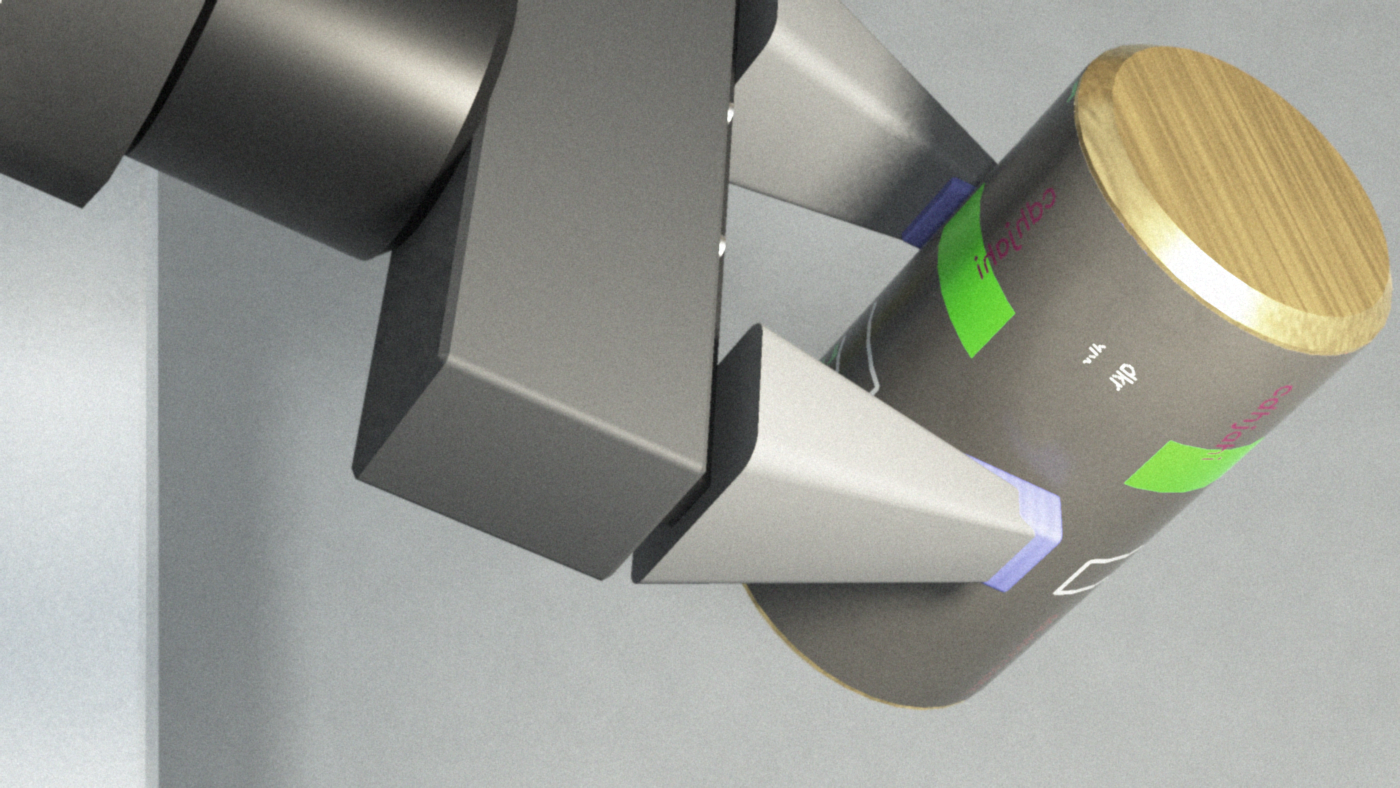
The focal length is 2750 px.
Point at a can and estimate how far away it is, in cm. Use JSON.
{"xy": [1100, 345], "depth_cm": 44.8}
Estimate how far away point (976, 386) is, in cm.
46.5
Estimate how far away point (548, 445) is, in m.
0.41
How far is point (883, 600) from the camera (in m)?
0.49
